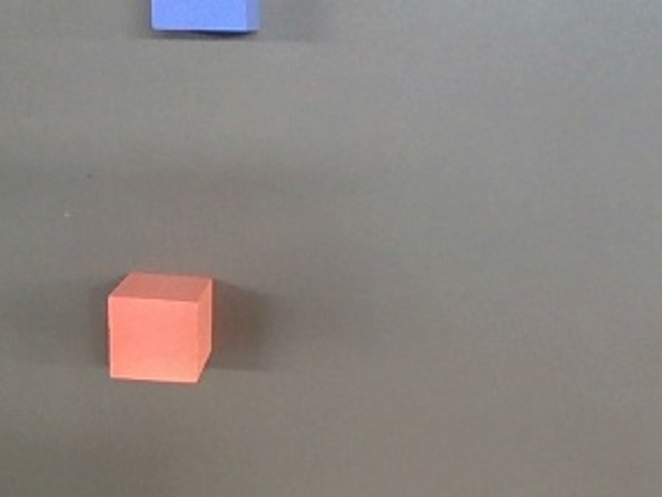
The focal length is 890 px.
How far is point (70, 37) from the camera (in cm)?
62.2
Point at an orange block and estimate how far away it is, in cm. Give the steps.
Location: (159, 316)
Opposite edges: (157, 381), (162, 275)
Span in pixels = sqrt((162 - 157)^2 + (381 - 275)^2) = 106 px
True span ≈ 7.7 cm
Distance from the camera = focal length * true span / span in pixels = 890 * 7.7 / 106 = 64.7 cm
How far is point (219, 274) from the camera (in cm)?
66.8
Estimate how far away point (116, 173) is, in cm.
64.8
